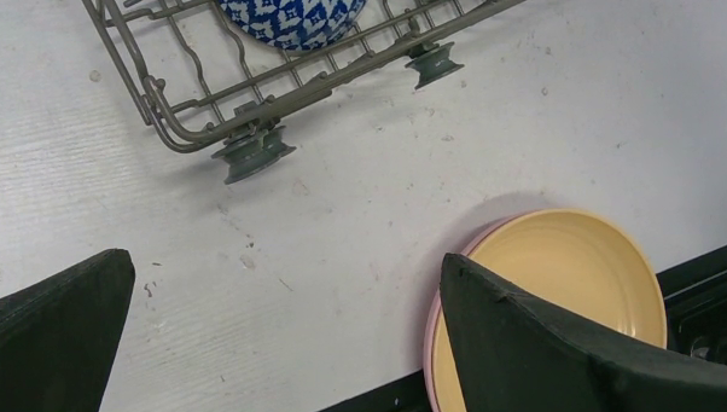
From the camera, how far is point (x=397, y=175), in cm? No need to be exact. About 38 centimetres from the camera.
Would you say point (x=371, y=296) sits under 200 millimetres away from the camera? no
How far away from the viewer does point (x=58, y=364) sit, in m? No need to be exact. Around 0.10 metres.
